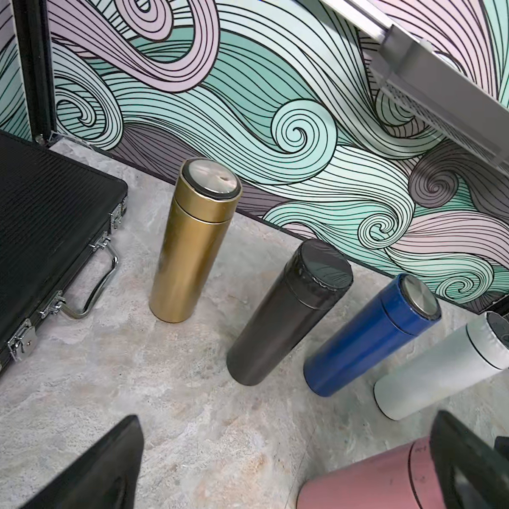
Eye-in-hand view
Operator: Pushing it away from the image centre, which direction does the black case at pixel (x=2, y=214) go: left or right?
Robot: left
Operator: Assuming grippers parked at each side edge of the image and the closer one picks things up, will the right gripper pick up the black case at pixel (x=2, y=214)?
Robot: no
